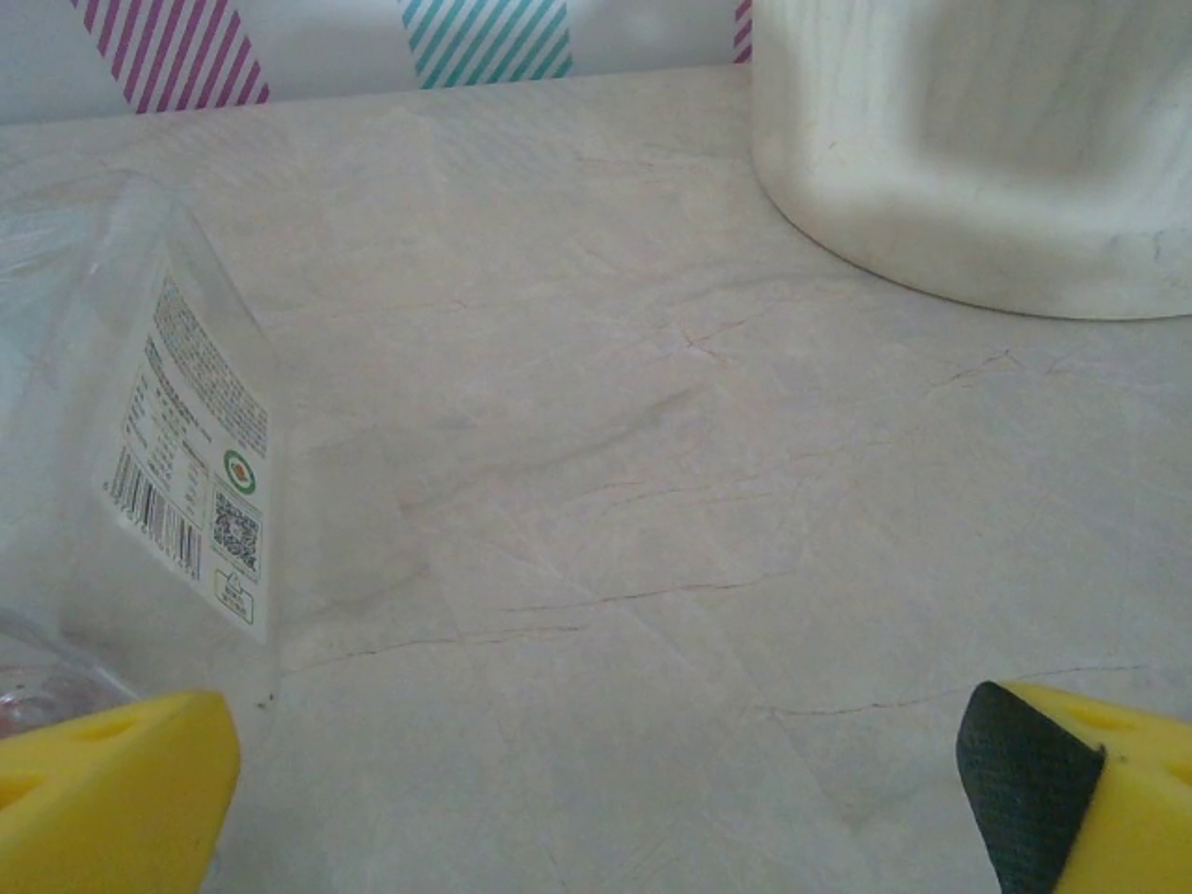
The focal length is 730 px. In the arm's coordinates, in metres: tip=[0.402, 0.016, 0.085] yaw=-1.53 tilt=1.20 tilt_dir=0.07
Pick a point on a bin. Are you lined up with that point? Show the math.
Bin: pixel (988, 149)
Where the gripper would land if lowered straight down: (627, 866)
Gap right in the image: about 0.115 m
Gap up in the image: about 0.169 m
Image right, in the arm's axes = (cos(yaw), sin(yaw)) = (cos(-1.53), sin(-1.53)) = (0.041, -0.999)
Image up, in the arm's axes = (-sin(yaw), cos(yaw)) = (0.999, 0.041)
Move = gap right * image right + gap up * image up = 0.115 * (0.041, -0.999) + 0.169 * (0.999, 0.041) = (0.174, -0.108) m
Goal = tip + move = (0.402, 0.016) + (0.174, -0.108) = (0.576, -0.092) m
Length of the move = sqrt(0.174^2 + (-0.108)^2) = 0.205 m
Lined up (within 0.02 m)? 0.205 >= 0.02, so no
